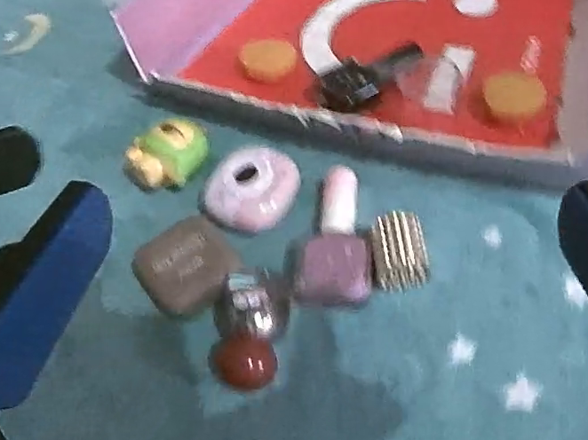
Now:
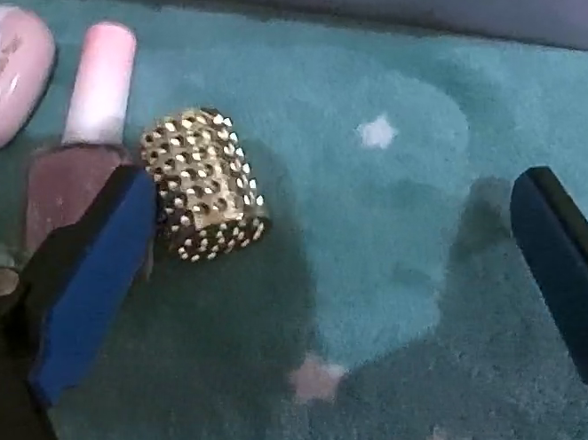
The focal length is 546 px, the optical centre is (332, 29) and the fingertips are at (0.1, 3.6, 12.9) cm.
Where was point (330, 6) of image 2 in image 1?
[468, 171]
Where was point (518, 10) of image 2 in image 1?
[566, 177]
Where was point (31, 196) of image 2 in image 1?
[307, 261]
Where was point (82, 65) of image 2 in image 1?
[327, 190]
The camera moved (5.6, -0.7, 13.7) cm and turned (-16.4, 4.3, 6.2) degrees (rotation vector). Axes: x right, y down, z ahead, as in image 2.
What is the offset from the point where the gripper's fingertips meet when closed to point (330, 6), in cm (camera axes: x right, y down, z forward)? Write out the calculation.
In image 1: (468, 171)
Lens distortion: too large to triangulate
Depth: about 15.5 cm
Right of the camera = (x - centre x) * depth / focal length = (330 - 332) * 15.5 / 546 = -0.1 cm
Down from the camera = (y - centre y) * depth / focal length = (6 - 29) * 15.5 / 546 = -0.7 cm
From the fingertips = (right, down, depth) - fingertips = (-0.1, -0.7, 15.5) - (0.1, 3.6, 12.9) = (-0.2, -4.3, 2.6) cm
Between the fingers? no
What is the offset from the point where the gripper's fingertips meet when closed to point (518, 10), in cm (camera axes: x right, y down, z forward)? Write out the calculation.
In image 1: (566, 177)
Lens distortion: too large to triangulate
Depth: about 13.1 cm
Right of the camera: about 4.7 cm
Down from the camera: about -0.5 cm
From the fingertips = (right, down, depth) - fingertips = (4.7, -0.5, 13.1) - (0.1, 3.6, 12.9) = (4.6, -4.1, 0.2) cm
Between the fingers? no
